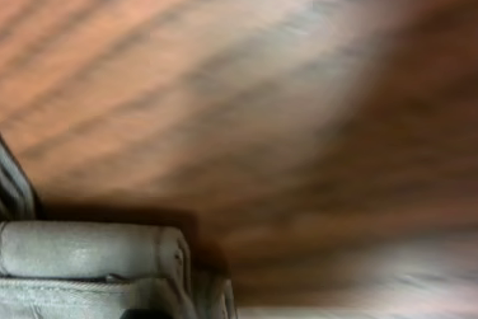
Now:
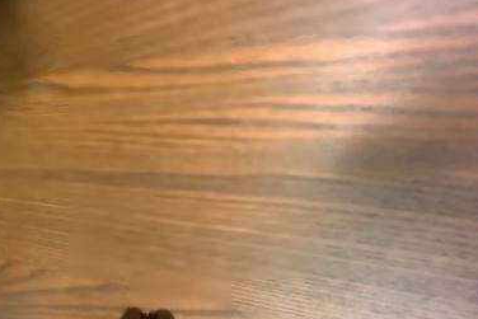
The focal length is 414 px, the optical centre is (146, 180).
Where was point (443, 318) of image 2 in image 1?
out of view
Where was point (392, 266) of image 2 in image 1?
out of view
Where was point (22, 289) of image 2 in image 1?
out of view
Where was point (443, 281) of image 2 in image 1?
out of view
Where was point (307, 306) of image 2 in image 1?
out of view
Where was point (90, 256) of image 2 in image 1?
out of view
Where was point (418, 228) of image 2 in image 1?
out of view
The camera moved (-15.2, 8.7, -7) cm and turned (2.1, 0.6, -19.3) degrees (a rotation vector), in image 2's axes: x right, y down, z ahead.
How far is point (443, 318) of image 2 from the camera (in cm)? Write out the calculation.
Match in image 1: out of view, so can't triangulate
Estimated depth ≈ 20.4 cm
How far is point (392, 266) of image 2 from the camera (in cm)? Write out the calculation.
Match in image 1: out of view, so can't triangulate
Estimated depth ≈ 21.2 cm
